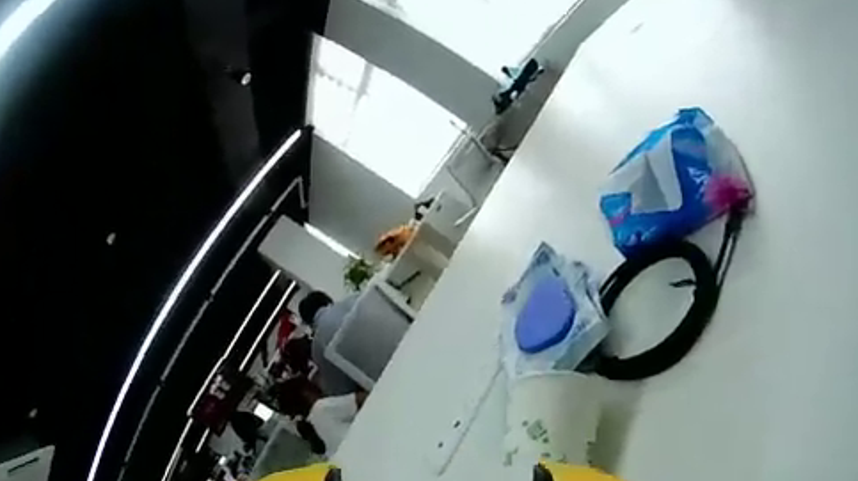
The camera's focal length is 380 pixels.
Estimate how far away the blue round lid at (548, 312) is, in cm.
40.0
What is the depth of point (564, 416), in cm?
22.0
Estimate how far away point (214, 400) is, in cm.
345.4
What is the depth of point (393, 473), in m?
0.53
